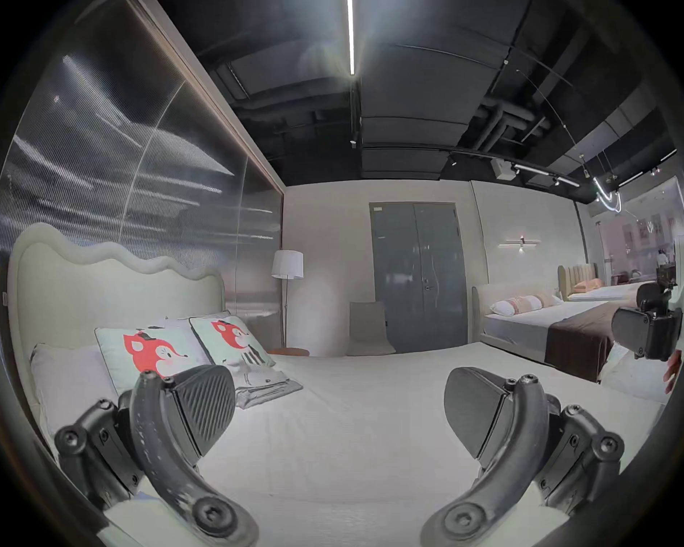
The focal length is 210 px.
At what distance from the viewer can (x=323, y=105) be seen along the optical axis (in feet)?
7.47

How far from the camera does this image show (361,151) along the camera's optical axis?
249.7 centimetres

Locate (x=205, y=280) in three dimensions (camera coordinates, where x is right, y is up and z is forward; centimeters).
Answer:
(-99.0, -5.4, 128.5)

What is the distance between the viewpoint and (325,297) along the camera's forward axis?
116.18 inches

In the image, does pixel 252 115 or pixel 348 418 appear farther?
pixel 252 115

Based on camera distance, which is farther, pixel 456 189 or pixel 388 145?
pixel 456 189

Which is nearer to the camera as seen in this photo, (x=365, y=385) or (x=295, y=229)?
(x=365, y=385)

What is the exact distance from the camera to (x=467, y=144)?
9.481ft

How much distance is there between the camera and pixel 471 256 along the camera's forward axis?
2859 mm

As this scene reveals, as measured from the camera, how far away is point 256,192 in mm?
2284

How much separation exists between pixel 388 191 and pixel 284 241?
1.83 m

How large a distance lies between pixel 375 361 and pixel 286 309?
2.04 metres

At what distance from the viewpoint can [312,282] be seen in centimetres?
299.0

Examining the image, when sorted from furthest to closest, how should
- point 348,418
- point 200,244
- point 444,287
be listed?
point 444,287
point 200,244
point 348,418

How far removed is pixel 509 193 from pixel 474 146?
112.8cm

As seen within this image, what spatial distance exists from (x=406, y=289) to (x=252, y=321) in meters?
2.10

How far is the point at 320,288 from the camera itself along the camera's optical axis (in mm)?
2972

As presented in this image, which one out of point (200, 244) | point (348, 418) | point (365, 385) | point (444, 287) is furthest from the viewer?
point (444, 287)

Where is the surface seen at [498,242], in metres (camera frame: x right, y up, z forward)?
(2.654, 0.516, 2.808)

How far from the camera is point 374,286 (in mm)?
2941

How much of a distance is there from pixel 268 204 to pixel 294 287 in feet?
4.15

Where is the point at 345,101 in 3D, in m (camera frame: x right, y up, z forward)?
(0.046, 2.381, 2.203)

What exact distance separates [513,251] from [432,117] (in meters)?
2.62
